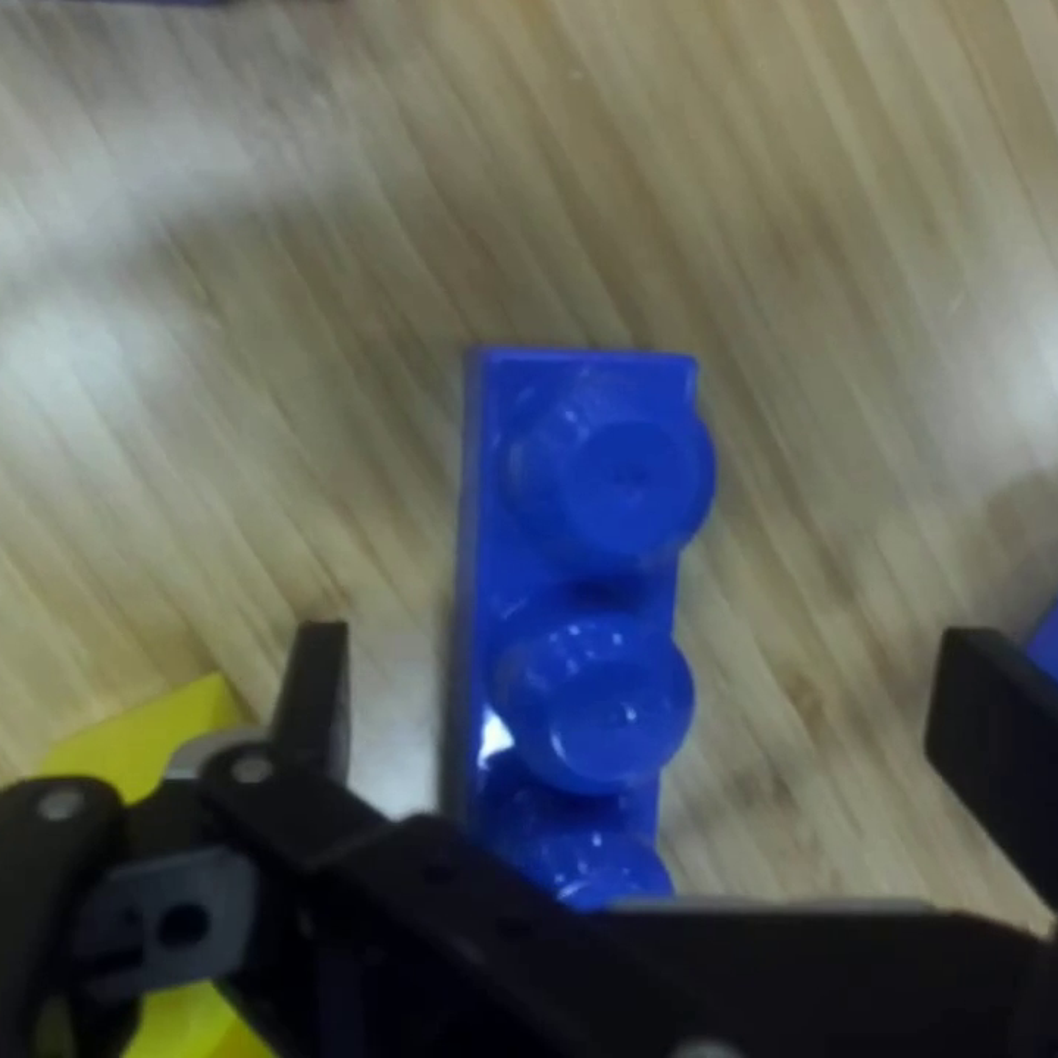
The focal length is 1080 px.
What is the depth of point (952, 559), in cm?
18.5
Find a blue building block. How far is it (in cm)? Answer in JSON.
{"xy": [588, 457], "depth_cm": 13.5}
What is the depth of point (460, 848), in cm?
9.4
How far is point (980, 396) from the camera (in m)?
0.179
